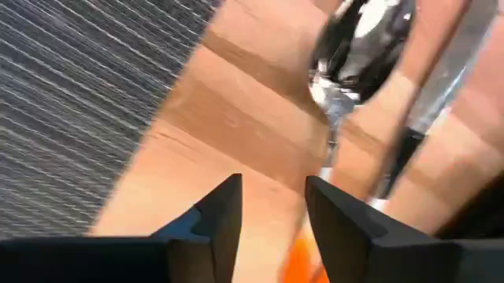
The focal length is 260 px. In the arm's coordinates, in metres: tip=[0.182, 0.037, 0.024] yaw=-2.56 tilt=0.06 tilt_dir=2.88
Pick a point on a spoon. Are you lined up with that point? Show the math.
Spoon: pixel (358, 43)
Where the gripper would land: (267, 145)
Offset right in the image ≈ 0.037 m
Offset up in the image ≈ 0.056 m
Image right, in the arm's axes = (cos(yaw), sin(yaw)) = (cos(-2.56), sin(-2.56)) = (-0.836, -0.549)
Image up, in the arm's axes = (-sin(yaw), cos(yaw)) = (0.549, -0.836)
Move = offset right × image right + offset up × image up = 0.037 × (-0.836, -0.549) + 0.056 × (0.549, -0.836) = (0.000, -0.067) m
New position = tip + move = (0.182, 0.037) + (0.000, -0.067) = (0.182, -0.030) m
Length of the move = √(0.000² + (-0.067)²) = 0.067 m
Lined up (within 0.02 m)? 0.067 ≥ 0.02, so no
